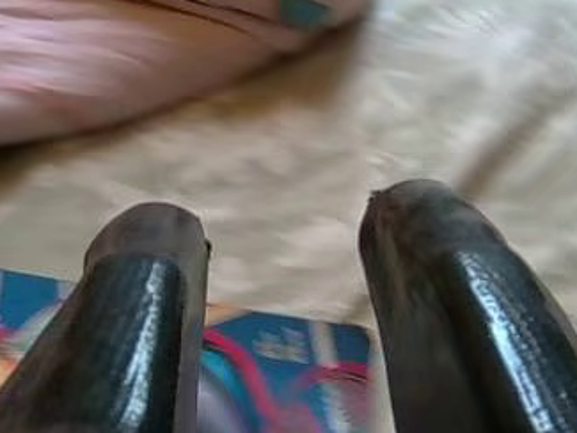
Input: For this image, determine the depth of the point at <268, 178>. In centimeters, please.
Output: Somewhere near 39.6 centimeters.
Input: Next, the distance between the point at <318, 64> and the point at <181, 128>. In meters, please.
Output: I get 0.101 meters.
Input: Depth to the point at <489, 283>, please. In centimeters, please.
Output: About 7.0 centimeters.
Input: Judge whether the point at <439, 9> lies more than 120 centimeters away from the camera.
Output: No.
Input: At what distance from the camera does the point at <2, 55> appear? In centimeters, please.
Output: I'd estimate 39.4 centimeters.
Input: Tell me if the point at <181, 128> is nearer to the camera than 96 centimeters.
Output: Yes.
